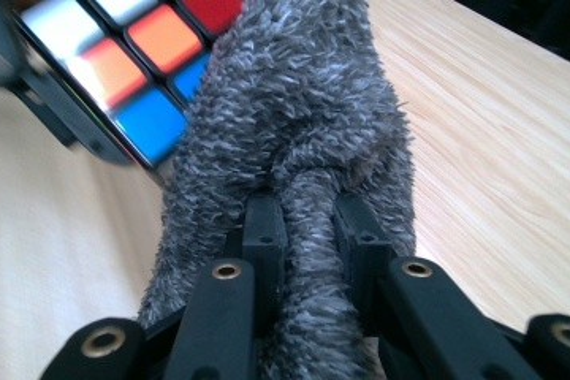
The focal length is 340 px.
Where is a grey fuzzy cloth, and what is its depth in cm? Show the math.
Position in the image: (303, 125)
Endpoints: (175, 161), (412, 210)
Size in pixels = sqrt((412 - 175)**2 + (210 - 161)**2) = 242 px
Actual size ~ 7.3 cm
Depth = focal length * actual size / size in pixels = 340 * 7.3 / 242 = 10.3 cm
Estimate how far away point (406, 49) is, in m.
0.39
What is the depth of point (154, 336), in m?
0.06
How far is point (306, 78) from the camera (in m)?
0.09
